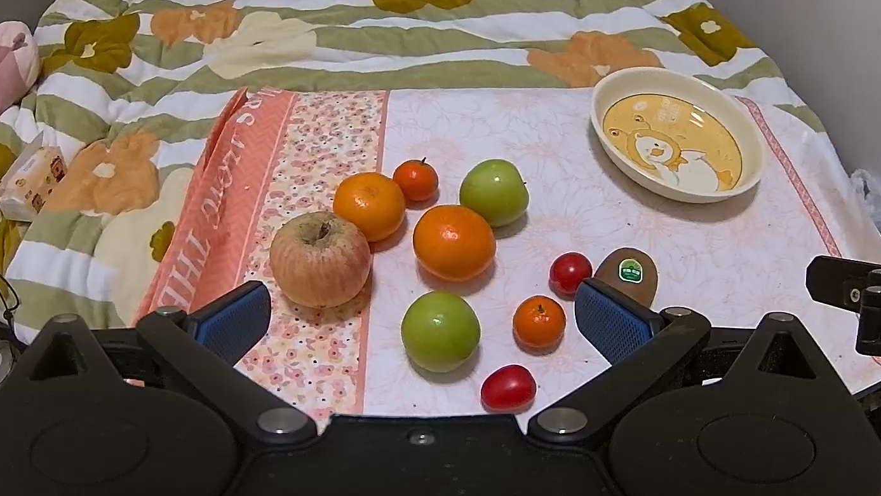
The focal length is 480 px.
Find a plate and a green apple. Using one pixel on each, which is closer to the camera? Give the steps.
Plate: at (685, 140), depth ~ 45.1 cm
Green apple: at (495, 192), depth ~ 36.7 cm
Comparison: 36.7 < 45.1
Closer: green apple
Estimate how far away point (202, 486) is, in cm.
4.4
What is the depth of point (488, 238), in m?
0.34
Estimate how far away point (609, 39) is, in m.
0.91
